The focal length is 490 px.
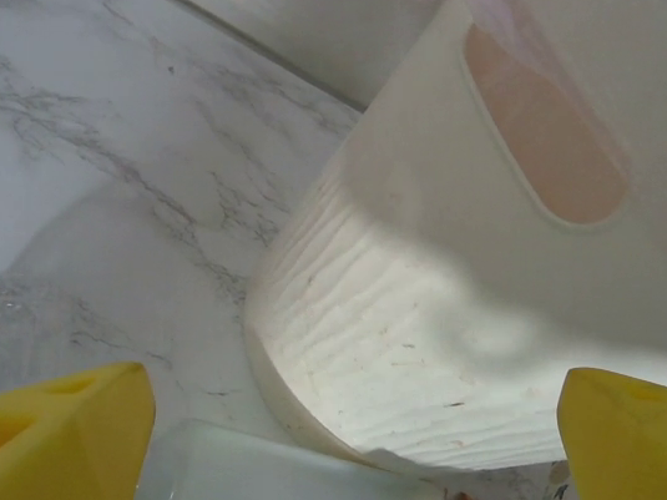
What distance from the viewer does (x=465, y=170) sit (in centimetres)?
17.0

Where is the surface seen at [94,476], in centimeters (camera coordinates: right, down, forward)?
(-3.8, 3.6, 7.9)

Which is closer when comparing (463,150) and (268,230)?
(463,150)

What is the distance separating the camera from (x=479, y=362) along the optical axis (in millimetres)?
193

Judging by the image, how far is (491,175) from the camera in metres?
0.161

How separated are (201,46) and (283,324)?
1.043 ft

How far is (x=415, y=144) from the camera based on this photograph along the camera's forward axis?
0.635 ft

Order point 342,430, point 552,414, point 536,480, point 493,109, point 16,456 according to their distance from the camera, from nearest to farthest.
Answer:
point 16,456 → point 493,109 → point 552,414 → point 342,430 → point 536,480

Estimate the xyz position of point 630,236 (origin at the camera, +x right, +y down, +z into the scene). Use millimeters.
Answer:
(83, -4, 133)

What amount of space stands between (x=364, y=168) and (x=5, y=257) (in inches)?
8.74

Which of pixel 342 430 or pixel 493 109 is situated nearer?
pixel 493 109

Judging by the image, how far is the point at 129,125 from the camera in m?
0.385

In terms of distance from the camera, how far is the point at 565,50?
134mm

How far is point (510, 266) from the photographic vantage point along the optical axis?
0.538ft

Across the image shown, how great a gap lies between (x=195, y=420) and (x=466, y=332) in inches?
6.34

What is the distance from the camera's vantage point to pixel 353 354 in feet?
0.806

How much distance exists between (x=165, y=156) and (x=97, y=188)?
62 mm

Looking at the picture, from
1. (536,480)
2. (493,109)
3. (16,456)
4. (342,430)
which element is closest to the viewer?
(16,456)

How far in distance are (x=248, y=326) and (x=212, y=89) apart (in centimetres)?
23.7

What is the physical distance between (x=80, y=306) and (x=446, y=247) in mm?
233

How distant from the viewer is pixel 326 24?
1.719ft

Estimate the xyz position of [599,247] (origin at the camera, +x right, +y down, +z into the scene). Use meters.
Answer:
(0.078, -0.001, 0.140)
